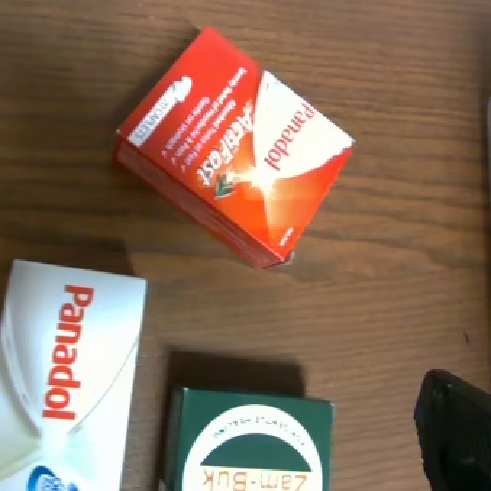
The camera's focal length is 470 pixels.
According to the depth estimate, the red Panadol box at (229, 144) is 20 cm from the camera.
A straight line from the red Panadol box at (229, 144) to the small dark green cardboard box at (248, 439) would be 12 cm long.
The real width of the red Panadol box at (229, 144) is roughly 9 cm.
